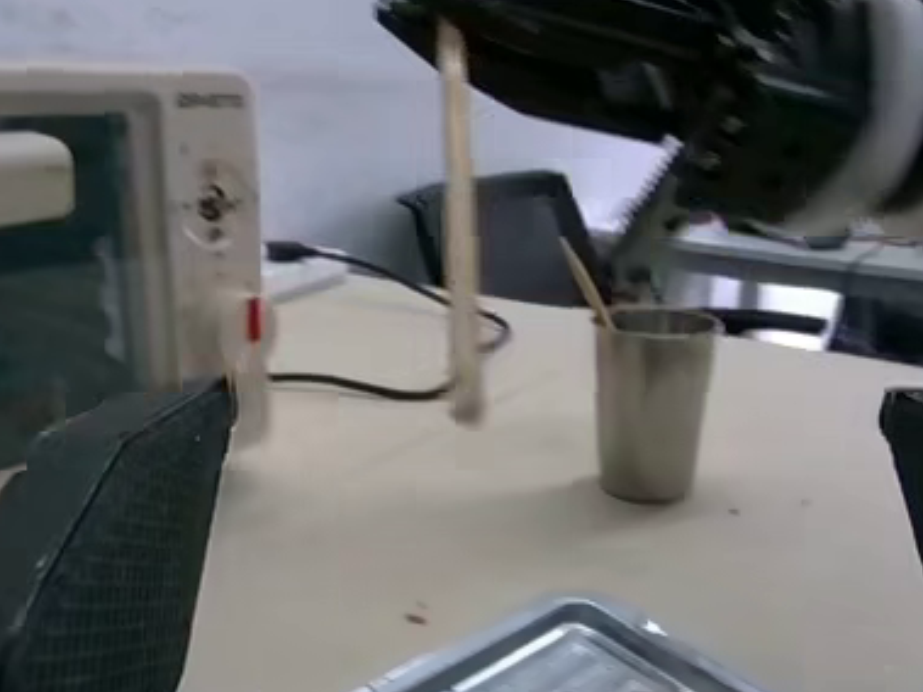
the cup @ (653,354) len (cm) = 10.3
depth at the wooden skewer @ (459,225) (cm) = 18.9
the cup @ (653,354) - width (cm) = 5.1
